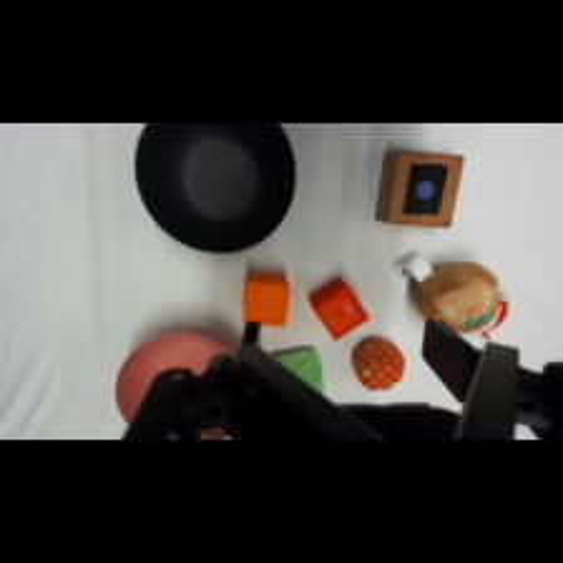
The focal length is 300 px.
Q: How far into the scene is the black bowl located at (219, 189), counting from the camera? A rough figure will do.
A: About 40 cm.
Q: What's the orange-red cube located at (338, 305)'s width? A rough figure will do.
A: Probably around 5 cm.
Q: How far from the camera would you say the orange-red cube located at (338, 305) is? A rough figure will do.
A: Approximately 40 cm.
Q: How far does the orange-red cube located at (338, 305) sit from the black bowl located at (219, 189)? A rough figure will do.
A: Straight line: 22 cm.
